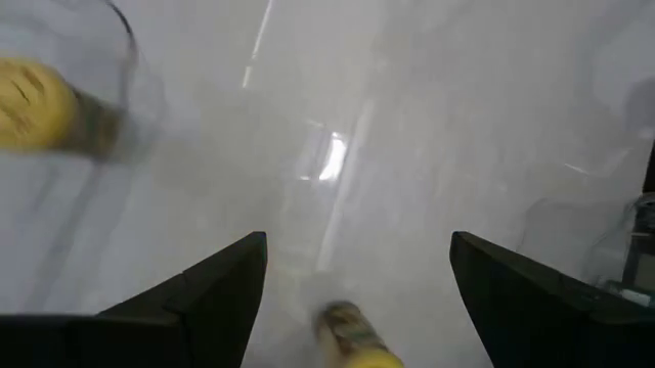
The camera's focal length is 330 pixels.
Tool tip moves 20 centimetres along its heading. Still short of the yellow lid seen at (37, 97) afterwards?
no
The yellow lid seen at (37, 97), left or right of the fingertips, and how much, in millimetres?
Probably 168 millimetres left.
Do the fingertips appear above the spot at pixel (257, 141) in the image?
No.
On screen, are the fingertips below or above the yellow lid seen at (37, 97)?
In the 2D image, the fingertips are below the yellow lid seen at (37, 97).
